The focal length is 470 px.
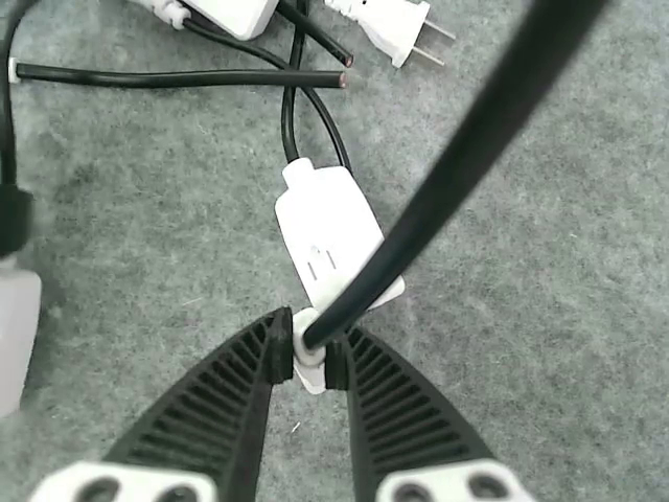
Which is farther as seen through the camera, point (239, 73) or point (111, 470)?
point (239, 73)

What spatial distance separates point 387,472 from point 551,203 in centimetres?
15.0

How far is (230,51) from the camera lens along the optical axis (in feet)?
0.602

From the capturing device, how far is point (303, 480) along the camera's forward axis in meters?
0.173

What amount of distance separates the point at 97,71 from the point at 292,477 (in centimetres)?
16.5

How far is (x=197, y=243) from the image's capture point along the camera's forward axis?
17.8 cm

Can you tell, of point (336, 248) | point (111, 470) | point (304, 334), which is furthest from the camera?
point (336, 248)

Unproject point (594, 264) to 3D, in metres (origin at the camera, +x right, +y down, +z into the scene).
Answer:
(0.106, 0.007, 0.192)

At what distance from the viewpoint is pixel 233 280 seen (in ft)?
0.589

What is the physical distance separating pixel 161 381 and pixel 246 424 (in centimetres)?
9.6

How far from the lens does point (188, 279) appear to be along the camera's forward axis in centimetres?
17.9

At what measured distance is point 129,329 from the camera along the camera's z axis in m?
0.175

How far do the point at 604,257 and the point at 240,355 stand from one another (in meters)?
0.156

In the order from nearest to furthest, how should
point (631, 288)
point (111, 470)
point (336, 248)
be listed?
point (111, 470) → point (336, 248) → point (631, 288)

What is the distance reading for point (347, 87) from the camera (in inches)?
7.56

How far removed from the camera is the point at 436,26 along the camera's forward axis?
19.9cm

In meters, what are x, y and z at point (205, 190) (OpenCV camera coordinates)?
(-0.047, -0.021, 0.179)

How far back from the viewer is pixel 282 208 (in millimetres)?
170

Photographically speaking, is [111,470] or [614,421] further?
[614,421]

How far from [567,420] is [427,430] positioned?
123mm

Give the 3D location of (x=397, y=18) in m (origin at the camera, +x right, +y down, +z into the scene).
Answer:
(0.027, -0.092, 0.192)

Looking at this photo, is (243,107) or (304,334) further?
(243,107)
